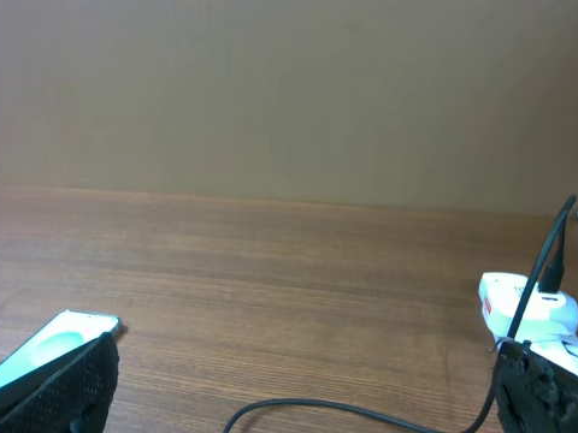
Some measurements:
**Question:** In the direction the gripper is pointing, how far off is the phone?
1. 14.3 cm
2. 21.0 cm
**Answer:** 2.

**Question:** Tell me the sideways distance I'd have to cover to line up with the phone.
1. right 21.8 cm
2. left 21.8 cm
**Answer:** 2.

